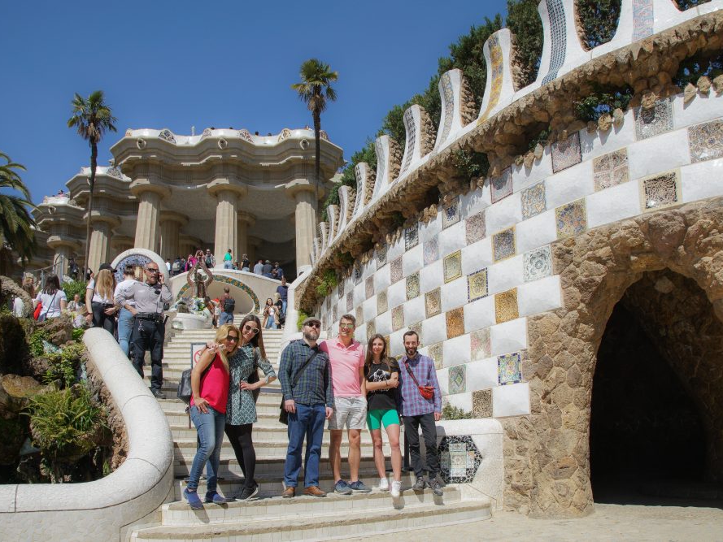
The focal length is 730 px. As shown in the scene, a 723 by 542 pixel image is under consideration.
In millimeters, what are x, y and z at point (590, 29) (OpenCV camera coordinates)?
(5169, -5465, 16633)

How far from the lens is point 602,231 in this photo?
7.68 metres

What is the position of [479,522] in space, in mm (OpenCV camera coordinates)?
(1160, 2473, 7215)

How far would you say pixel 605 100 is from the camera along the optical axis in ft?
26.4

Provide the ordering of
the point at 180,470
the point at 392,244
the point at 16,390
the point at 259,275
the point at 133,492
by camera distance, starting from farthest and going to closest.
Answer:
the point at 259,275
the point at 392,244
the point at 16,390
the point at 180,470
the point at 133,492

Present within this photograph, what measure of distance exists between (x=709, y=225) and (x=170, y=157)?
3395 cm

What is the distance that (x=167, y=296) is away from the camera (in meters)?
9.83

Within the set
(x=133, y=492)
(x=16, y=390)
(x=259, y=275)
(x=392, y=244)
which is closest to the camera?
(x=133, y=492)

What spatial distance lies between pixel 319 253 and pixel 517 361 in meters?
9.01

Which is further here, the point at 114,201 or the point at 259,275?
the point at 114,201

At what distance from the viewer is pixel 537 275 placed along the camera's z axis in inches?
325

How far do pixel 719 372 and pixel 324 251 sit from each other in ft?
27.1

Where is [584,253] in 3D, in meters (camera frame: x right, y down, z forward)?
(2.35, -0.18, 7.77)

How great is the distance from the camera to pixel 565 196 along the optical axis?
26.9ft

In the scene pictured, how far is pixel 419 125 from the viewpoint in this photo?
11391mm

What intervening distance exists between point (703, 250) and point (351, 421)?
3755 mm

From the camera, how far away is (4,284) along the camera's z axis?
11.8 meters

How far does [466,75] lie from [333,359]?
1326cm

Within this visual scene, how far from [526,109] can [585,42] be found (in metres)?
1.09

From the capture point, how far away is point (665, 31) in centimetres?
763

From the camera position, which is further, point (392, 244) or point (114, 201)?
point (114, 201)

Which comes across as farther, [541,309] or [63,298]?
[63,298]

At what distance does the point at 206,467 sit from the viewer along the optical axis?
263 inches
